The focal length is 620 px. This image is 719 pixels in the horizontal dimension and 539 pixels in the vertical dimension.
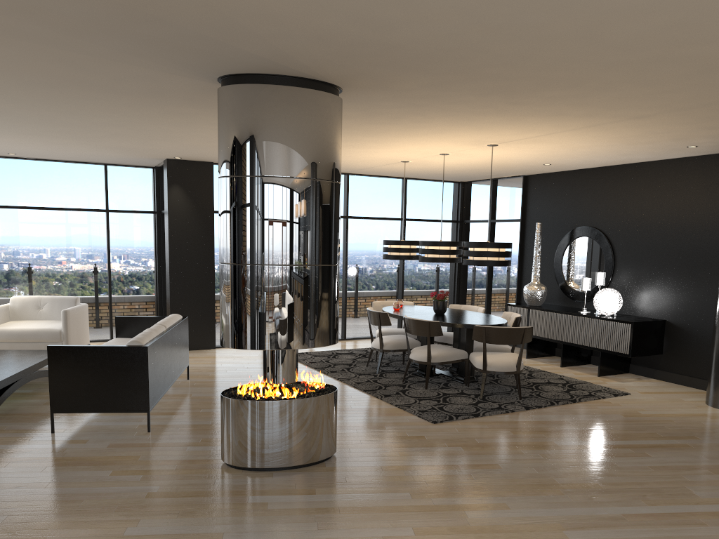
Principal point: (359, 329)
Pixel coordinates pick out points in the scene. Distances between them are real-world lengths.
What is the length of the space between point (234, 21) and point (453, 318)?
485cm

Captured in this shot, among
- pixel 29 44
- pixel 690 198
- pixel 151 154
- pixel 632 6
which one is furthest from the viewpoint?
pixel 151 154

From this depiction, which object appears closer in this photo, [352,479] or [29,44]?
[29,44]

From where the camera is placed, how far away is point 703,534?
3642mm

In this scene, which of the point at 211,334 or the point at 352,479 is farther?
the point at 211,334

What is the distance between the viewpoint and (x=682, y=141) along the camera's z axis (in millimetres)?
6319

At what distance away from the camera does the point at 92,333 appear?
9.69 meters

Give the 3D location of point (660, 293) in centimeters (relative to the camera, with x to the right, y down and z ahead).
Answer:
(377, -45, 778)

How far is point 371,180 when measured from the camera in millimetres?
10261

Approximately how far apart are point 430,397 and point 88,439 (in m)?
3.36

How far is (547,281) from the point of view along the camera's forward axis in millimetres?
9448

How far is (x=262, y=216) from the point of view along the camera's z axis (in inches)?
165

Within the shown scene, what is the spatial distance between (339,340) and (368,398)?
12.5ft

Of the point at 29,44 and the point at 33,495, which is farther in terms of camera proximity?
the point at 33,495

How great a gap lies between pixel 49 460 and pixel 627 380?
6509mm

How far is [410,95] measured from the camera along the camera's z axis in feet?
15.1

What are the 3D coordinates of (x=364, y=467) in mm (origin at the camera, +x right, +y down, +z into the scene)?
(34, 1029, 4589)

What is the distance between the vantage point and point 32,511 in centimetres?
374

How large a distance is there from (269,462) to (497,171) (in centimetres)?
652

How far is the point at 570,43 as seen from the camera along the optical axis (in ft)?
10.9

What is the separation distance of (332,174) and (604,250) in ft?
17.7

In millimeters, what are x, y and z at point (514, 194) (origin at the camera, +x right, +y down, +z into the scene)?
(2492, -2171, 9975)

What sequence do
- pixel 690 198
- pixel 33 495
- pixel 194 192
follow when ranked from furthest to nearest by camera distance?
pixel 194 192, pixel 690 198, pixel 33 495
